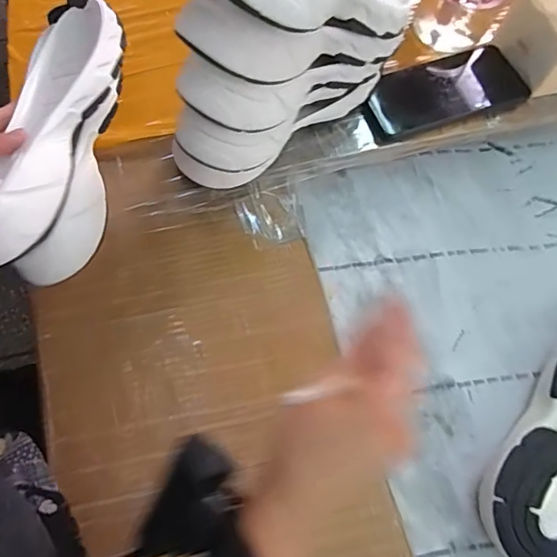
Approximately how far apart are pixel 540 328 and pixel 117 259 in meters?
0.418

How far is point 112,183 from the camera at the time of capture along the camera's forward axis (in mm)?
465

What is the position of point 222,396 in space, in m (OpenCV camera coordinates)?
(-0.051, 0.098, 0.412)

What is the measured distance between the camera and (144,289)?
1.419 ft

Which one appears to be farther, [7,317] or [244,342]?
[7,317]

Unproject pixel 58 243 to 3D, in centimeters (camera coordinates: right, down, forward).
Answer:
(-17.3, -2.7, 34.9)

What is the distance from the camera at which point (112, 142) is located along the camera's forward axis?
1.535 feet

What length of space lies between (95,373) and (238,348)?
0.417 feet

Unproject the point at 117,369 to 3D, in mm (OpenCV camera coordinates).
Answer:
(-142, 79, 406)

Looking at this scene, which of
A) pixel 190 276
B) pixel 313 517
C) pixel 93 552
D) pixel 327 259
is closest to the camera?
pixel 313 517

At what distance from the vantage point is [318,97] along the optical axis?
0.452 meters

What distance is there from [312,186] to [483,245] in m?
0.188

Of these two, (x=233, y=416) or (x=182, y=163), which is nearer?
(x=233, y=416)

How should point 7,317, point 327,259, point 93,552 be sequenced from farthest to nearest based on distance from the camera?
point 7,317, point 327,259, point 93,552

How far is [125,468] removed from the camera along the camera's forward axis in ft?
1.255

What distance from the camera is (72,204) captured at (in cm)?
34.2

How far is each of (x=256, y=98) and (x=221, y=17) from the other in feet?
0.212

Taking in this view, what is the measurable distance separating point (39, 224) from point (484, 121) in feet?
1.507

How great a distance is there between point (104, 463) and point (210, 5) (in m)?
0.354

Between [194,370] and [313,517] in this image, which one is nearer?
[313,517]

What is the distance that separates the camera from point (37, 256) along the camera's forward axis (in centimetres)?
34.7

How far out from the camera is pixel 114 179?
46.6 cm

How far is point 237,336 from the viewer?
1.419ft
